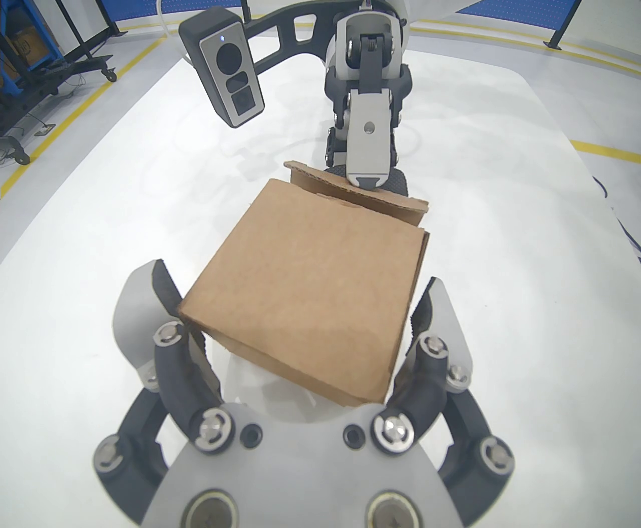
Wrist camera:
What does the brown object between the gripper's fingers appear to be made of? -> It appears to be made of cardboard.
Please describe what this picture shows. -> The picture shows a brown cardboard box on a white surface, positioned between the fingers of a gripper in the foreground and another robotic arm at the far side.
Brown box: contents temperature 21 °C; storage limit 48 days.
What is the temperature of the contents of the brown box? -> The temperature of the contents of the brown box is 21 °C.
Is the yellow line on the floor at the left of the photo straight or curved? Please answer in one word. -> Straight
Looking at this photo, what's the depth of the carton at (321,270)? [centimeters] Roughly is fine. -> 10
